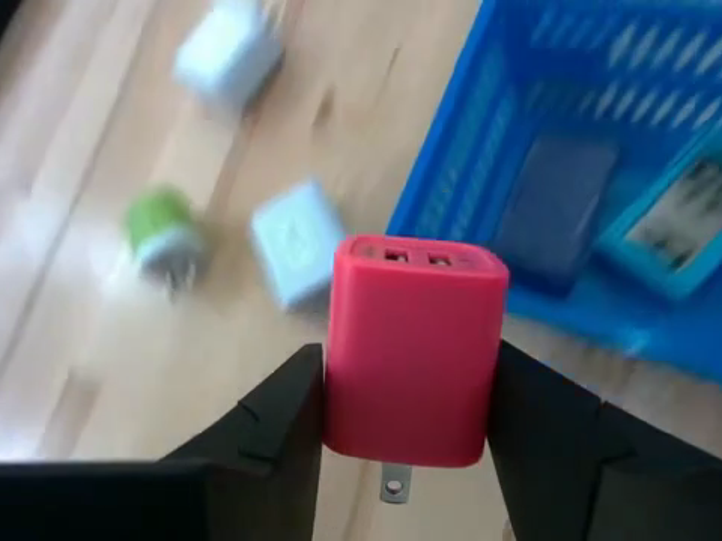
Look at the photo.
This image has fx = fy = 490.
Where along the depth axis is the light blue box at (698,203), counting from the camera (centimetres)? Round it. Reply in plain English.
The light blue box at (698,203) sits 17 cm from the camera.
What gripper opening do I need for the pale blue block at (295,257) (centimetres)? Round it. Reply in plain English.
A grasp on the pale blue block at (295,257) requires a jaw opening of about 4 cm.
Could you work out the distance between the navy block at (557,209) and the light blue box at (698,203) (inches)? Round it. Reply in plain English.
The distance separating the navy block at (557,209) and the light blue box at (698,203) is roughly 2 in.
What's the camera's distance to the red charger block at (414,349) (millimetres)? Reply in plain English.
From where the picture was taken, the red charger block at (414,349) is about 87 mm away.
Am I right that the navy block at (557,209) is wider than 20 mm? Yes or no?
Yes.
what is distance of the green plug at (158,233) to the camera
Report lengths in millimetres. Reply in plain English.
The green plug at (158,233) sits 218 mm from the camera.
